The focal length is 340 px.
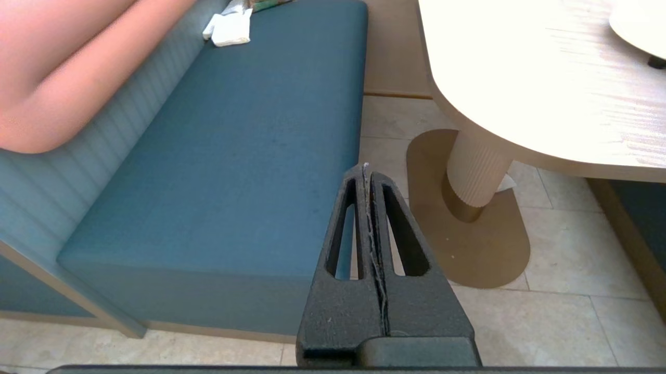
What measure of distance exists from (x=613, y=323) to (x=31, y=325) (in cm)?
171.7

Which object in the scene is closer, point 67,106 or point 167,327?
point 67,106

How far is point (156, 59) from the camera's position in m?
0.88

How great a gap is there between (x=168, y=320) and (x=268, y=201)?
0.45 meters

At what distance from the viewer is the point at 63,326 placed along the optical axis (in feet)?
3.18

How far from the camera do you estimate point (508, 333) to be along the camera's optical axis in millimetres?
1017

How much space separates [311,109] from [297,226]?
361mm

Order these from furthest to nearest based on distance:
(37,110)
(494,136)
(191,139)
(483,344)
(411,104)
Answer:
(411,104)
(483,344)
(191,139)
(37,110)
(494,136)

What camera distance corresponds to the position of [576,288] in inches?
43.50

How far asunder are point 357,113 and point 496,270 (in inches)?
27.77

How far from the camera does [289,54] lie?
105.6cm

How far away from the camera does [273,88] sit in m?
0.94

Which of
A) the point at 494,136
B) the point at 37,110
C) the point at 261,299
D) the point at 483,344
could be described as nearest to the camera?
the point at 494,136

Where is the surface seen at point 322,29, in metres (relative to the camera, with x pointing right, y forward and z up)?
(-0.035, 1.160, 0.550)

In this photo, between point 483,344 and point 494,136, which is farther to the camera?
point 483,344

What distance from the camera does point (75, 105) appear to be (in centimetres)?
56.8

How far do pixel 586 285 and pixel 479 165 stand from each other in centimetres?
55.4

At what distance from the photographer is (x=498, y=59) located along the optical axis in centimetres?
46.1

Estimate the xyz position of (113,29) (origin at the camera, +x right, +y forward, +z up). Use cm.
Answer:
(-42.0, 65.1, 31.0)

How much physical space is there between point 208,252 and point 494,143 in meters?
0.48

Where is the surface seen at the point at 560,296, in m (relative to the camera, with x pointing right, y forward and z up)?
(0.731, 1.090, -0.341)

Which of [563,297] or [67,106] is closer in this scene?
[67,106]

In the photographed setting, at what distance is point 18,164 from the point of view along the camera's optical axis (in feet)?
1.75
